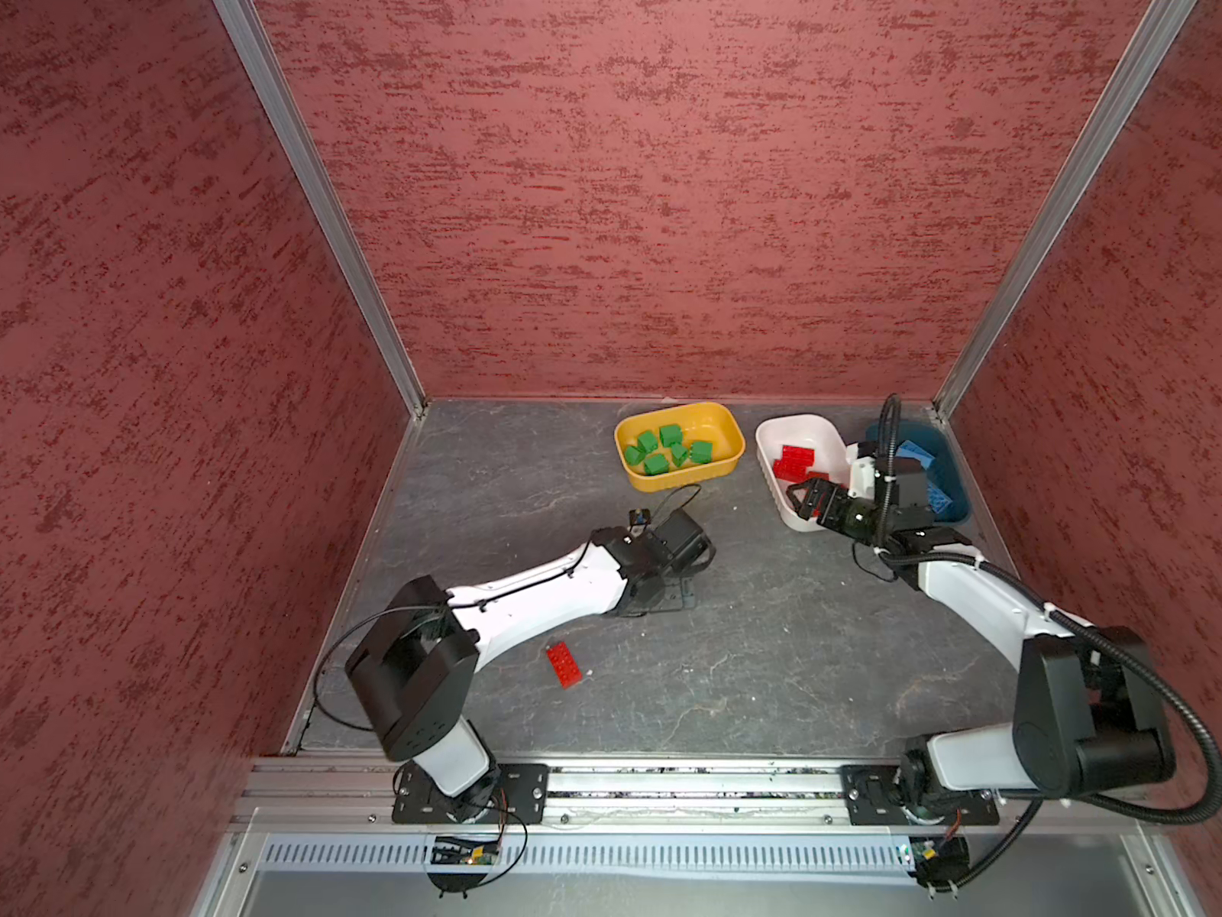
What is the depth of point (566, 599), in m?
0.534
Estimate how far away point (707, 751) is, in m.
0.799
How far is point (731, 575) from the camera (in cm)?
97.7
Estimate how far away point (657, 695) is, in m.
0.849
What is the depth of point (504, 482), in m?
1.106
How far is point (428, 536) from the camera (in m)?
1.033
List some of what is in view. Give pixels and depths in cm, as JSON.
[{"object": "red lego brick long", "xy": [567, 671], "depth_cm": 85.3}]
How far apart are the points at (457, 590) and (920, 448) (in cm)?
95.9
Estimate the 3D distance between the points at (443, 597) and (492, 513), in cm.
60.3
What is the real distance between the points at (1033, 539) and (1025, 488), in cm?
9.3
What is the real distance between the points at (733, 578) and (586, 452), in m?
0.402
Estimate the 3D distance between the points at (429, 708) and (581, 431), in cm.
79.1
